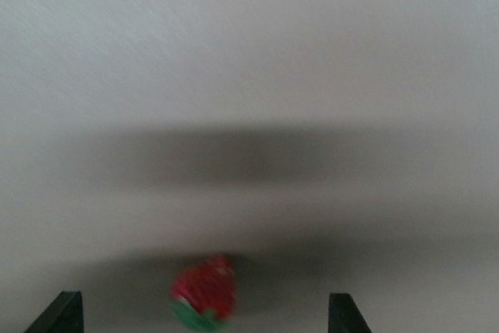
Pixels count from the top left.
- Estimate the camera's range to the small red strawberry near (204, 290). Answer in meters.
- approx. 0.196m
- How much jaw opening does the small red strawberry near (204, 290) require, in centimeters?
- approx. 3.2cm
